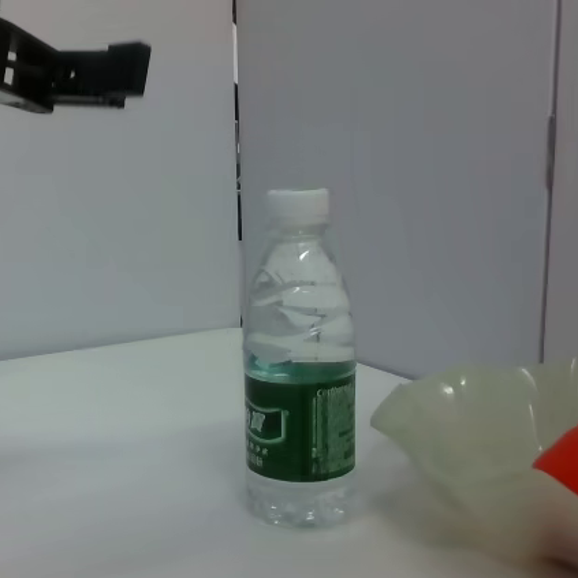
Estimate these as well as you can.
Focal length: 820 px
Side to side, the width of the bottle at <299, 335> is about 5.6 cm.
